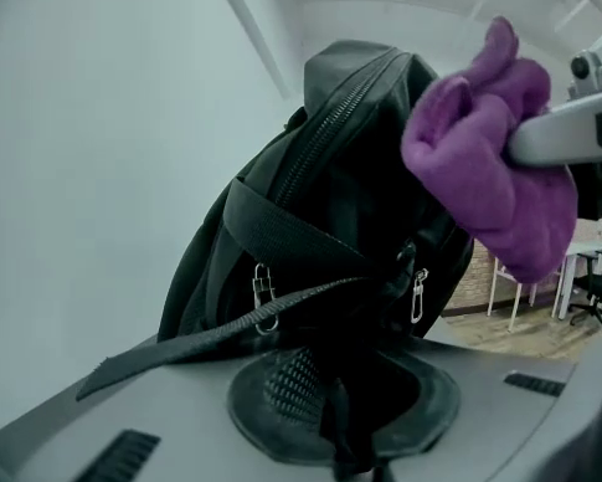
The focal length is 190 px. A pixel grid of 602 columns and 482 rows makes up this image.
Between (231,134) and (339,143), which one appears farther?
(231,134)

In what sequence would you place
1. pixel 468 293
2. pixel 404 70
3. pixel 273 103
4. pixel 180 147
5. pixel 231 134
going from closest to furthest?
pixel 404 70 → pixel 180 147 → pixel 231 134 → pixel 273 103 → pixel 468 293

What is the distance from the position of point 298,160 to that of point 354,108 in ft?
0.11

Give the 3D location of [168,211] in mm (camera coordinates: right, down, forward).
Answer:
(-395, -81, 510)

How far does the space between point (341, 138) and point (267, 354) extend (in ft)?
0.32

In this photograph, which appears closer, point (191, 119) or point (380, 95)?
point (380, 95)

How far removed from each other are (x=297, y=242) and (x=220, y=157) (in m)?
0.81

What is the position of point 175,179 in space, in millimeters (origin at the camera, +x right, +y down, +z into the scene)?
(-392, -182, 526)

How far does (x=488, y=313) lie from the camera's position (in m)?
1.38

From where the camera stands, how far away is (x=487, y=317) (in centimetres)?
133.6

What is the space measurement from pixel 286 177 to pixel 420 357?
0.300 ft

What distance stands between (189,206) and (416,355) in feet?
2.28

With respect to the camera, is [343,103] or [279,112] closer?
[343,103]

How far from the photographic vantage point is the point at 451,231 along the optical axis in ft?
0.38

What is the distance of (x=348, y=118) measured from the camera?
68 millimetres

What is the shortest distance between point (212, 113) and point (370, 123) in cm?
82.5

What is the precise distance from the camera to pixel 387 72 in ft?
0.21

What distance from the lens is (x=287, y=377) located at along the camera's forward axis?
0.237 feet

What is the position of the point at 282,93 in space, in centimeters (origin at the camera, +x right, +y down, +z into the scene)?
(-19.6, -121.7, 132.9)

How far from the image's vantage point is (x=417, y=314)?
0.13 meters

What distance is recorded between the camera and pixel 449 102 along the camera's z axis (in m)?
0.05

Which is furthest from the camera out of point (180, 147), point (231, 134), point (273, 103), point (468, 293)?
point (468, 293)

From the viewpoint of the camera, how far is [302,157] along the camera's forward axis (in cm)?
7.4
